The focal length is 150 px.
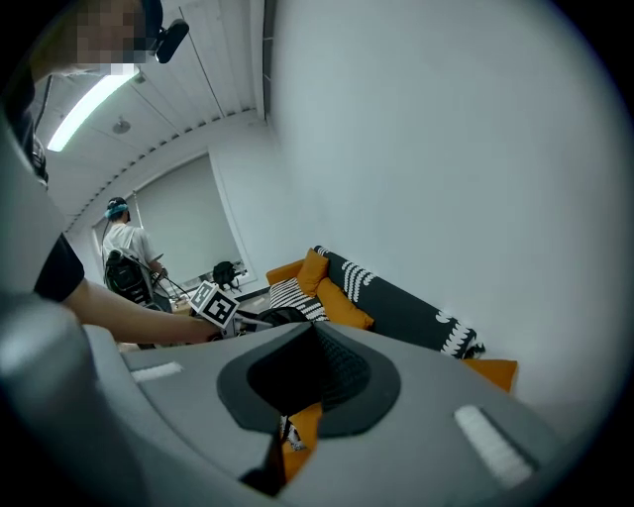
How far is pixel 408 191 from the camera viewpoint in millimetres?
379

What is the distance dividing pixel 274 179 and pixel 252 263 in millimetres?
1315

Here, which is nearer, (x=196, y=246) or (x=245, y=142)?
(x=245, y=142)

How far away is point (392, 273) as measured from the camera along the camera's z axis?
572 millimetres

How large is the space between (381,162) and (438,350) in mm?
599

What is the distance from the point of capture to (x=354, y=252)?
869 mm

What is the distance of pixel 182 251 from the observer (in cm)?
203.0

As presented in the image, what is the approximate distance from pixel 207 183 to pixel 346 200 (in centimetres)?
231.5

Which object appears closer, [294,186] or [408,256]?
[408,256]

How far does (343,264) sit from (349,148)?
687 millimetres

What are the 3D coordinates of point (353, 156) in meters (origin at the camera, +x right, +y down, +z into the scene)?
(0.164, -0.404, 0.562)

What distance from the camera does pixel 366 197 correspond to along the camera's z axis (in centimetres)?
58.8

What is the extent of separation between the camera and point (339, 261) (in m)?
1.05

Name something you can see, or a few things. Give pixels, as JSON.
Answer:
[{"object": "person", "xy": [123, 248]}]

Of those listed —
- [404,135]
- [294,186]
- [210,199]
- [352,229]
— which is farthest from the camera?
[210,199]

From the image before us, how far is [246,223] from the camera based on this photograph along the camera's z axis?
2073 millimetres

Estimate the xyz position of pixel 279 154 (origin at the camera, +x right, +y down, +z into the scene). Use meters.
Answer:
(-0.502, -1.410, 1.919)

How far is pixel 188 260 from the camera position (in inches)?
82.40
